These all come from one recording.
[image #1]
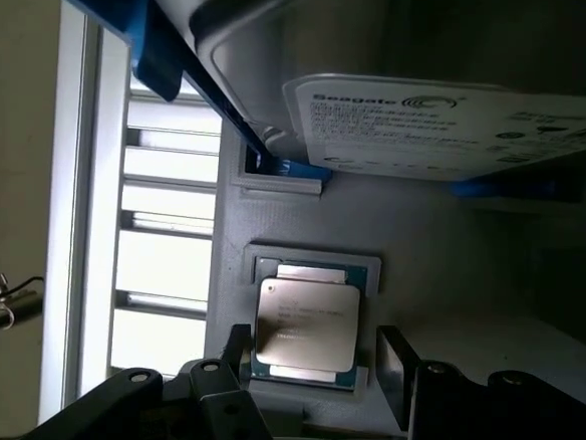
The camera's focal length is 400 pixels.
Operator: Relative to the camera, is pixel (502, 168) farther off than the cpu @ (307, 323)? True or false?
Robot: false
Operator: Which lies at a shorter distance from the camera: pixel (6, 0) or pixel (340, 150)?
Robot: pixel (340, 150)
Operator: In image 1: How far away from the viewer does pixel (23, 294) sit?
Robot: 40.1 centimeters
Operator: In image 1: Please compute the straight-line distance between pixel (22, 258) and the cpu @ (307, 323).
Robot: 121.1 centimeters
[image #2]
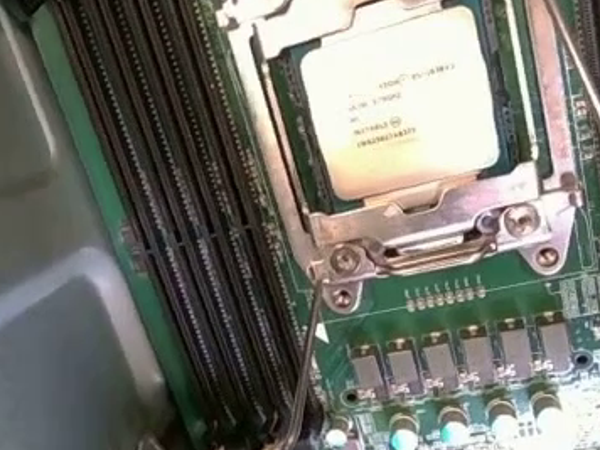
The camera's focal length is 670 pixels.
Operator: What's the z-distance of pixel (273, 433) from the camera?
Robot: 19.4 centimeters
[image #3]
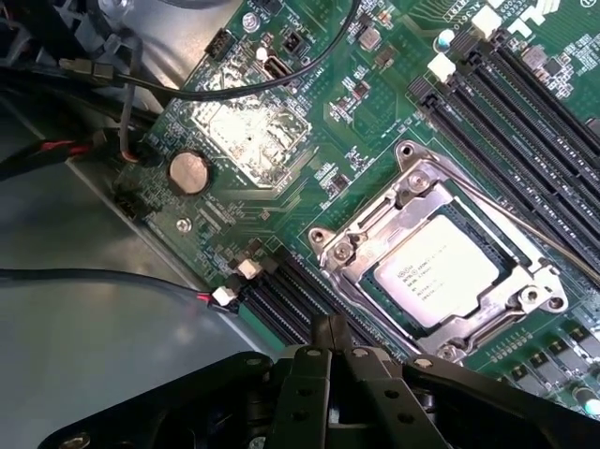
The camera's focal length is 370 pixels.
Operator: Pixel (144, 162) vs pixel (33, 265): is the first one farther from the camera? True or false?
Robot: true
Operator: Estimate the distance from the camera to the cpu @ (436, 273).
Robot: 16.2 centimeters
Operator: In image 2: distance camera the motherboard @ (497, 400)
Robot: 18.7 centimeters
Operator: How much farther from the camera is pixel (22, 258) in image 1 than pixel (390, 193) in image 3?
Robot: 93.0 centimeters
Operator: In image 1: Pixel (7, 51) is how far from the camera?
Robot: 106.8 centimeters
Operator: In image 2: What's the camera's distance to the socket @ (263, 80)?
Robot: 17.3 centimeters
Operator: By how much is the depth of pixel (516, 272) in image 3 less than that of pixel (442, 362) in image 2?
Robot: 2.4 centimeters
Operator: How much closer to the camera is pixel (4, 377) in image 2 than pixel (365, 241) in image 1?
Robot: 2.9 centimeters
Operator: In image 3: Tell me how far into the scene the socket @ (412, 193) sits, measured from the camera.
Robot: 16.1 centimeters
